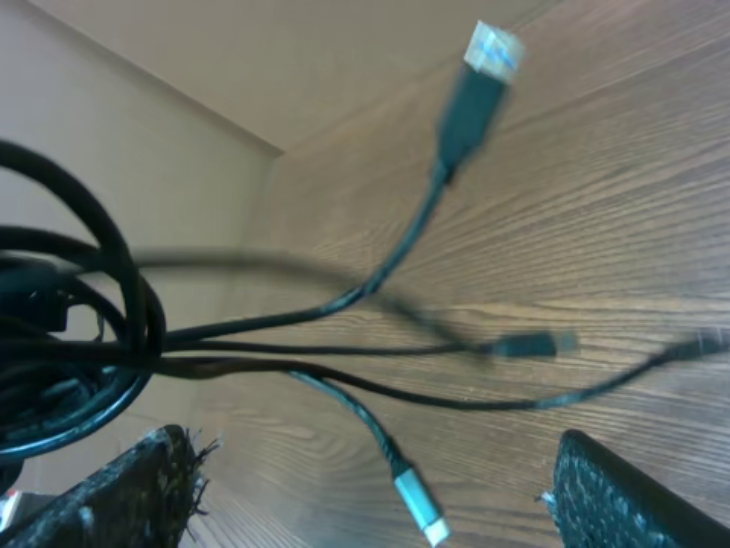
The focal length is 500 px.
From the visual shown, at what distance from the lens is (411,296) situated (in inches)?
22.83

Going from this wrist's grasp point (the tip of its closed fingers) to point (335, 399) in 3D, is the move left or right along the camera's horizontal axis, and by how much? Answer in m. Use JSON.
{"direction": "left", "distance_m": 0.040}

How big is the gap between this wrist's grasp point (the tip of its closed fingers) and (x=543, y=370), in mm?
349

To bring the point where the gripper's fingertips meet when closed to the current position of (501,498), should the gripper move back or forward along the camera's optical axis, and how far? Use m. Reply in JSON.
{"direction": "forward", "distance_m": 0.304}

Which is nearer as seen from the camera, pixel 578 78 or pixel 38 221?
pixel 578 78

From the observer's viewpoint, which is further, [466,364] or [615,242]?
[466,364]

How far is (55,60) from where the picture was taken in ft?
3.049

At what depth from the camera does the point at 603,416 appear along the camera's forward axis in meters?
0.357

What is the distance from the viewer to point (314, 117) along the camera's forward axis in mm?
948

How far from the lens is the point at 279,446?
0.696 meters

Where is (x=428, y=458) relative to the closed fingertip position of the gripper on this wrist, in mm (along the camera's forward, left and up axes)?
(381, -58, -144)

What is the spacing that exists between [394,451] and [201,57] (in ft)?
2.412

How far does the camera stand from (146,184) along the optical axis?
999mm

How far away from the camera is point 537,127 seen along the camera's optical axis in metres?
0.513

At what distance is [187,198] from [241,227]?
0.124m

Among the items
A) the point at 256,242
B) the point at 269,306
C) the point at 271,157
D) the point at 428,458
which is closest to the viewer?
the point at 428,458

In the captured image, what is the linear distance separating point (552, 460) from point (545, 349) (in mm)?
88

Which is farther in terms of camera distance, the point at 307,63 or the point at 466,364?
the point at 307,63

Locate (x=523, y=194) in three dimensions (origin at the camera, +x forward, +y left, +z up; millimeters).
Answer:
(494, -161, 81)

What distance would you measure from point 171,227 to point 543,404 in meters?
0.844

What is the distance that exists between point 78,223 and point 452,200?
28.33 inches

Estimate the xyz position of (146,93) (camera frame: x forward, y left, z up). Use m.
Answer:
(1.014, 0.442, 0.366)

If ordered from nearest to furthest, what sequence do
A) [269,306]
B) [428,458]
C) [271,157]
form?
[428,458], [269,306], [271,157]

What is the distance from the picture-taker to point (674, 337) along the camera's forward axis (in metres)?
0.336

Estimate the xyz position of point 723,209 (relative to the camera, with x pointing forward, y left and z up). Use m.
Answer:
(0.339, -0.254, 0.046)

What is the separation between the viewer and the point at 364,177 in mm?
774

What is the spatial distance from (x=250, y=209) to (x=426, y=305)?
2.194 ft
